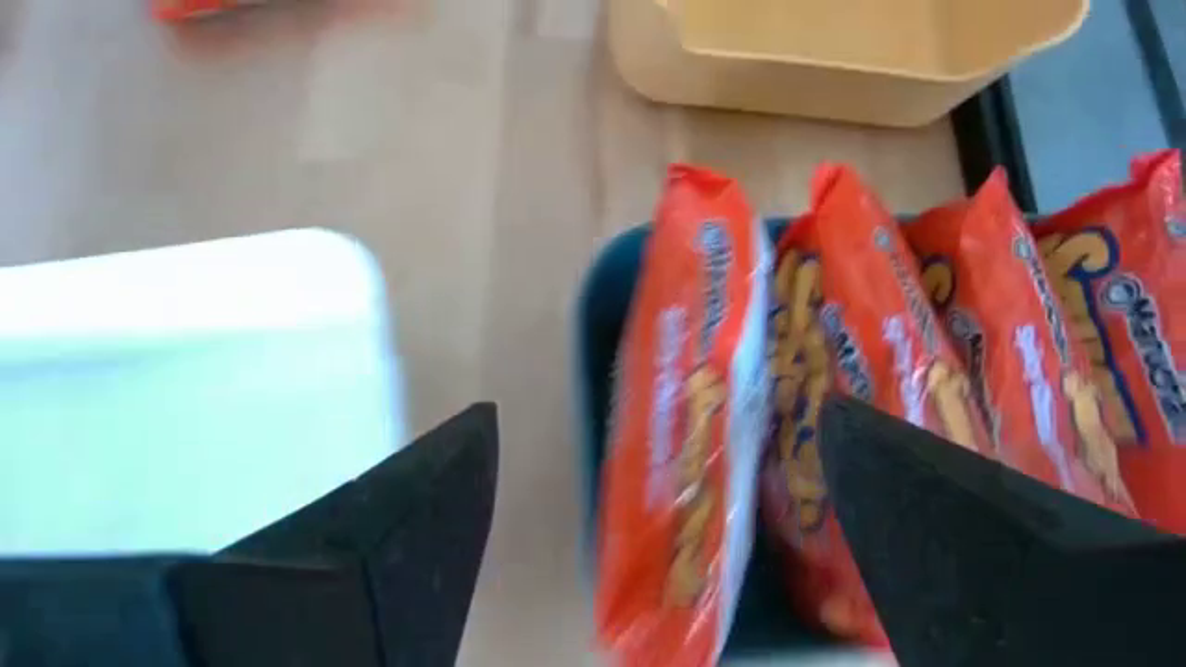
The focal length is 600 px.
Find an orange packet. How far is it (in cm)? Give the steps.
Location: (690, 382)
Edge pixels: (614, 410), (765, 429)
Span in pixels = sqrt((765 - 614)^2 + (429 - 410)^2) = 152 px
Actual span ≈ 3.8 cm
Distance = focal length * actual span / span in pixels = 600 * 3.8 / 152 = 15.0 cm
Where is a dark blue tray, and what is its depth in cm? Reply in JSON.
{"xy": [768, 632], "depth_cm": 20.6}
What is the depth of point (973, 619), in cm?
6.7
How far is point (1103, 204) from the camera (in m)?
0.19
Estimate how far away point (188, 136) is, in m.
0.28
